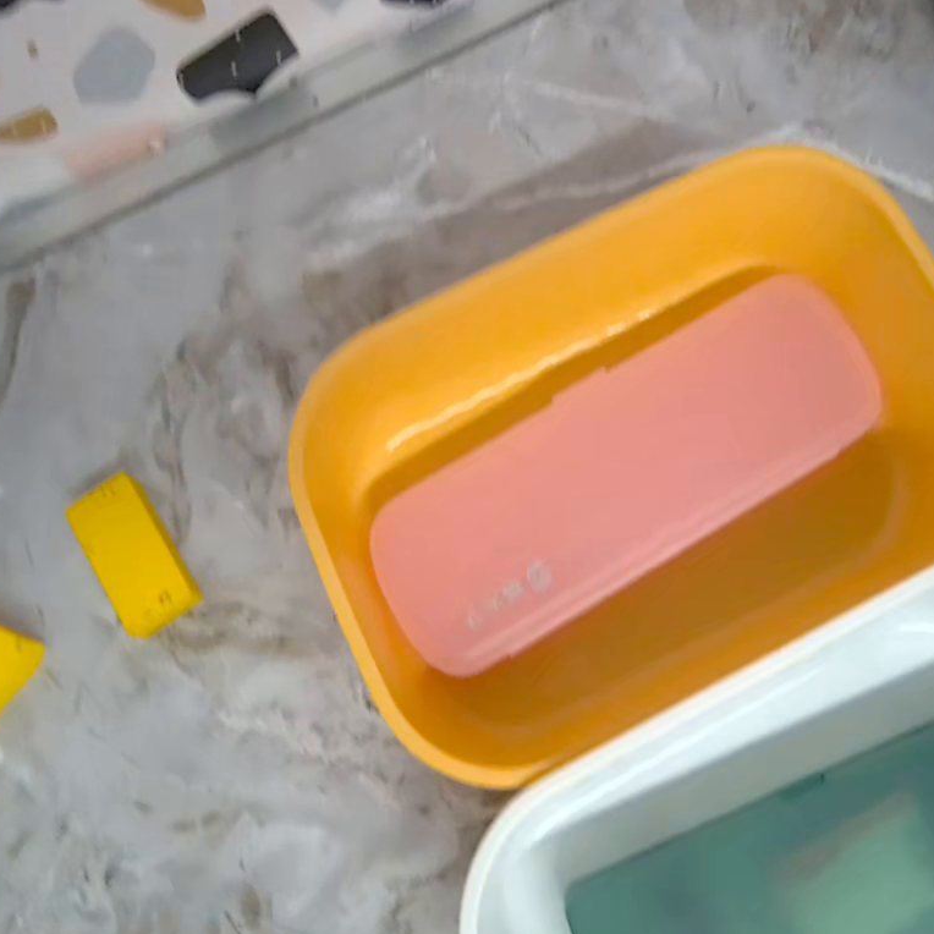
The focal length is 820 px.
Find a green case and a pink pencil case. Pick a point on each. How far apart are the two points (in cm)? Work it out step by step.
Green case: pixel (780, 912), depth ≈ 29.7 cm
Pink pencil case: pixel (666, 444), depth ≈ 33.2 cm
Offset in the image plane ≈ 16.5 cm
Depth offset = 33.2 - 29.7 = 3.5 cm
Distance = √(offset in the image plane² + depth offset²) = √(16.5² + 3.5²) = 16.9 cm
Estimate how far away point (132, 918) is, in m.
0.324
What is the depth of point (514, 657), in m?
0.330
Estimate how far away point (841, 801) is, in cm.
30.1
